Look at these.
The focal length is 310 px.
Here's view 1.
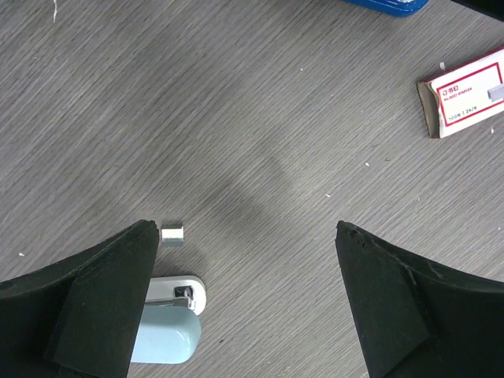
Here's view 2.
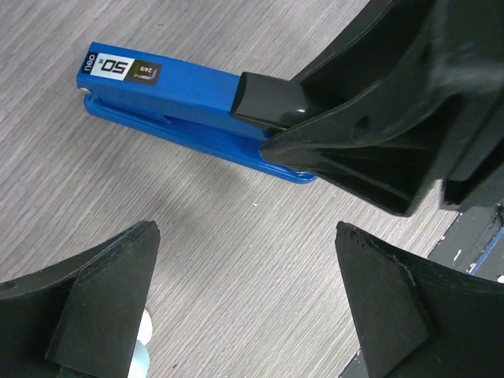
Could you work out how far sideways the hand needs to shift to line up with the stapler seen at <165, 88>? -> 0.039 meters to the left
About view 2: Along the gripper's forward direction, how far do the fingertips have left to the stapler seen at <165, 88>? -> 0.052 meters
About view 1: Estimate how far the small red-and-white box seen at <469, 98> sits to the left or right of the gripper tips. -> 0.144 meters to the right
